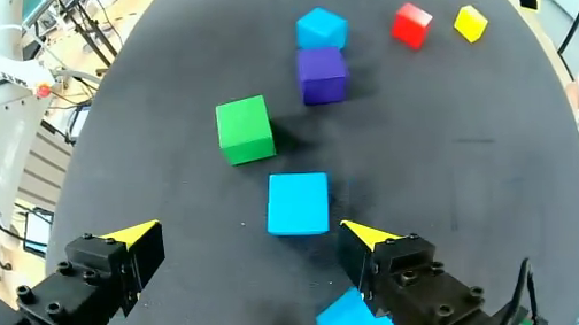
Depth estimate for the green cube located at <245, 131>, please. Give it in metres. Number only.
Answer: 0.138
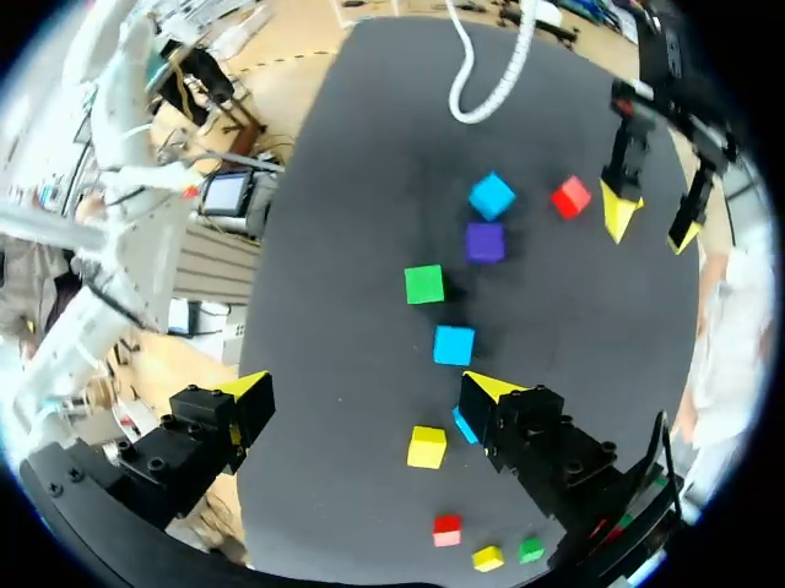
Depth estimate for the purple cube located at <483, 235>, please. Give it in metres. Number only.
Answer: 0.205
